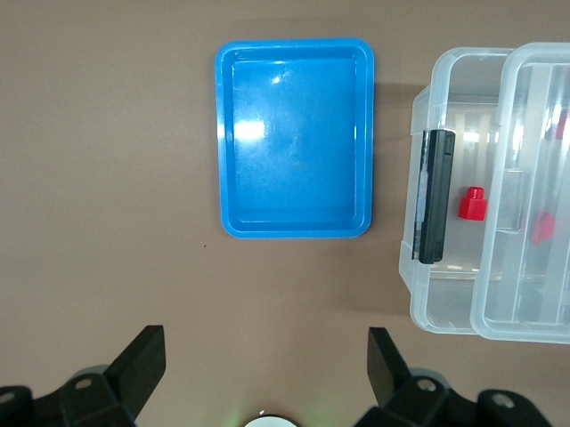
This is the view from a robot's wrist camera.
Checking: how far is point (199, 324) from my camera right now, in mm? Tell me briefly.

I'd say 674 millimeters.

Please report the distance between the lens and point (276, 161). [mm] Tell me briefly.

The camera is 619 millimeters from point (276, 161).

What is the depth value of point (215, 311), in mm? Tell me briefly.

Around 669 millimeters.

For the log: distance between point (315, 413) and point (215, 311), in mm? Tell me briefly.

Looks like 294 millimeters.

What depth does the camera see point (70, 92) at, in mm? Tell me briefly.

Depth: 607 millimeters.

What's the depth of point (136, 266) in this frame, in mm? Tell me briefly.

657 millimeters, roughly.

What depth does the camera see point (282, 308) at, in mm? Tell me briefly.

Around 664 millimeters.

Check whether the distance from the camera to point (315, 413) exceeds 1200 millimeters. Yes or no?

no

